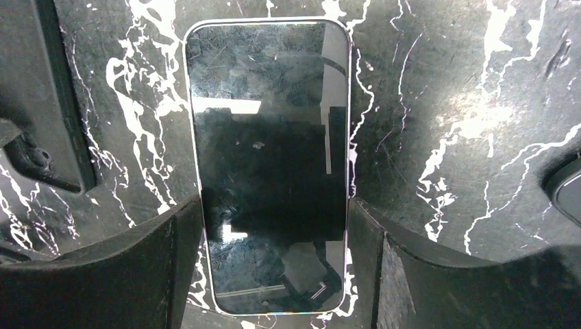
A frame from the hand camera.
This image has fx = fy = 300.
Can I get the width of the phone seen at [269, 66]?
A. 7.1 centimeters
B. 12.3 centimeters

A.

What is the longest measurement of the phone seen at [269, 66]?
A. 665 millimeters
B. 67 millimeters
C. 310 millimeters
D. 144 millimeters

D.

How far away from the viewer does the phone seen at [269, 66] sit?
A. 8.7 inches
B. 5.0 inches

B.

